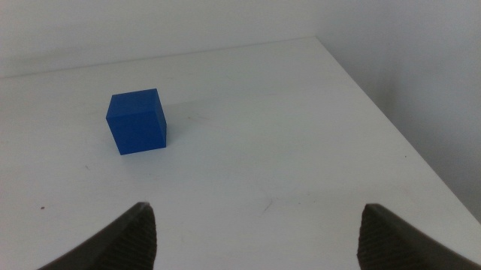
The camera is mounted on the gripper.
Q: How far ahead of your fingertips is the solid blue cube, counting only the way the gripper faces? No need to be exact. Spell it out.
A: twenty-four centimetres
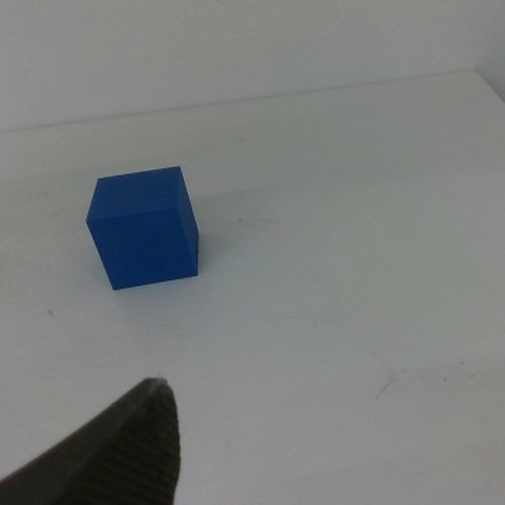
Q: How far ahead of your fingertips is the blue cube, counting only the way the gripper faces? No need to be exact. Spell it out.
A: twenty-four centimetres
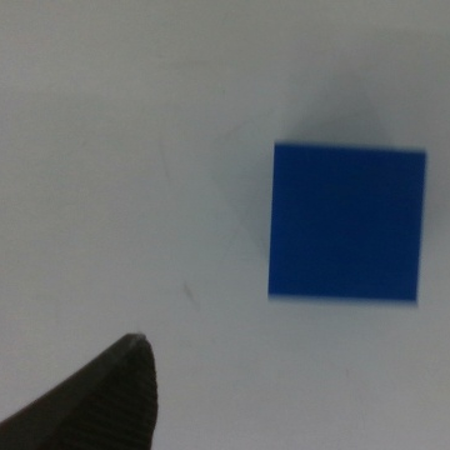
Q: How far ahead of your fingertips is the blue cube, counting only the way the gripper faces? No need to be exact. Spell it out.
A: seven centimetres
